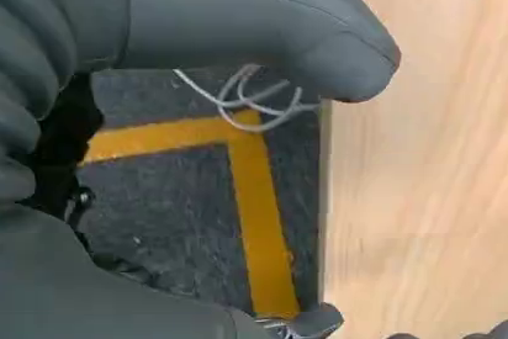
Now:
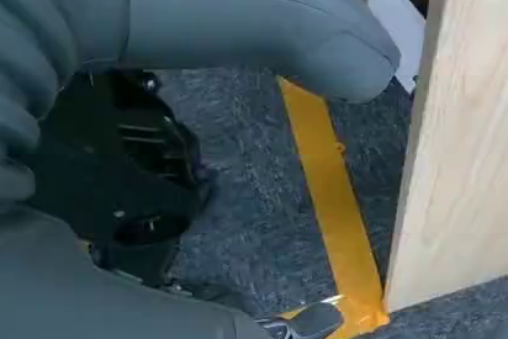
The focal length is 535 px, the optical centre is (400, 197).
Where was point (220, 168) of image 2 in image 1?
[162, 272]
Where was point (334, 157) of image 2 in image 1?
[282, 266]
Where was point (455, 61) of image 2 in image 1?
[349, 232]
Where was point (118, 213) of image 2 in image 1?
out of view
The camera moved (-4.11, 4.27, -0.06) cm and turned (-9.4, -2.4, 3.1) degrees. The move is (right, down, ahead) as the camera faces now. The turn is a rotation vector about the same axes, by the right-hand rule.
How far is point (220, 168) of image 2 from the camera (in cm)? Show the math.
In image 1: (162, 272)
Lens distortion: small
With the camera's turn undone = (162, 272) rotated by (9.4, 2.4, -3.1) degrees = (193, 195)
Disparity in x = 193 - 220 = -27 px
Pixels from centre = 193 - 400 = -207 px
Depth = (focal length * move right - pixels from centre * move ahead) / disparity = (535 * (-4.11) - (-207) * (-0.06)) / (-27) = (-2198.85 - 12.42) / (-27) = -2211.27 / (-27) = 81.9 cm
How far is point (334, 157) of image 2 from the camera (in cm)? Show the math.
In image 1: (282, 266)
Lens distortion: small
With the camera's turn undone = (282, 266) rotated by (9.4, 2.4, -3.1) degrees = (308, 183)
Disparity in x = 308 - 334 = -26 px
Pixels from centre = 308 - 400 = -92 px
Depth = (focal length * move right - pixels from centre * move ahead) / disparity = (535 * (-4.11) - (-92) * (-0.06)) / (-26) = (-2198.85 - 5.52) / (-26) = -2204.37 / (-26) = 84.8 cm
